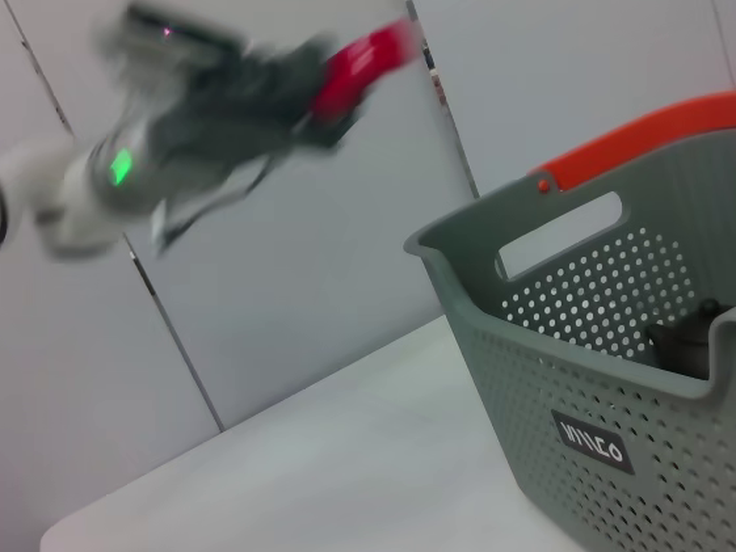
What's the distance to the point at (392, 418) from the camera position?
73.2 centimetres

So how far away from us is the point at (235, 298) in this picture?
86.9 centimetres

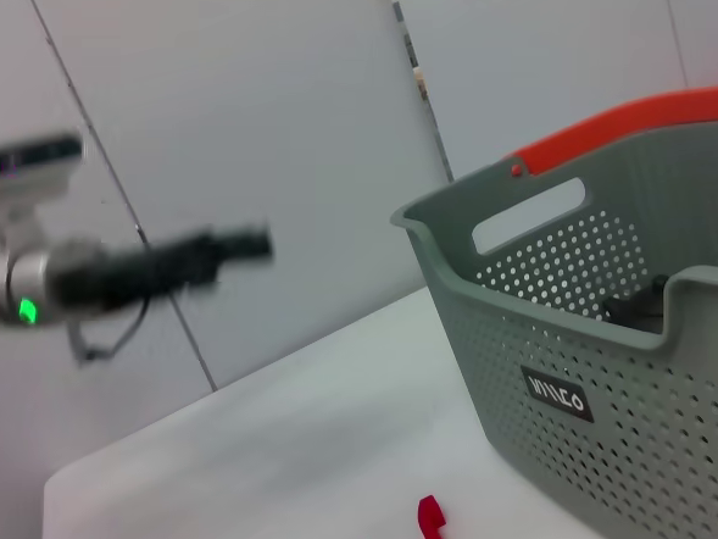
What's the distance to the point at (339, 98) from the camera position?
90.0 centimetres

So how far away from us is the point at (677, 38) in this picture?
57.8 centimetres

